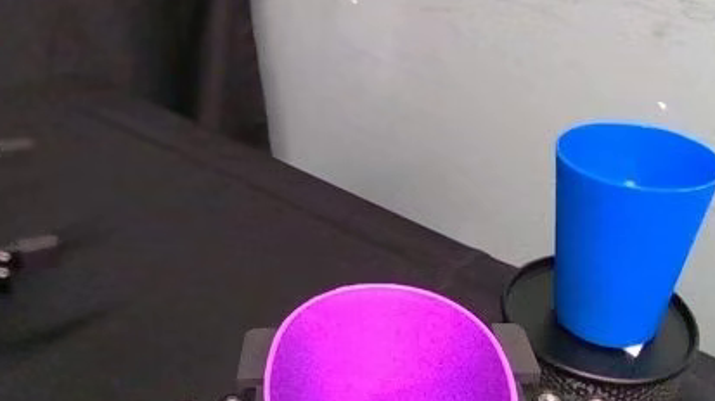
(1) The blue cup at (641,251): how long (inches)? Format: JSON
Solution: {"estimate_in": 3.7}
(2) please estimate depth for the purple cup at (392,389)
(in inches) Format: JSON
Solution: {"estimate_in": 6.6}
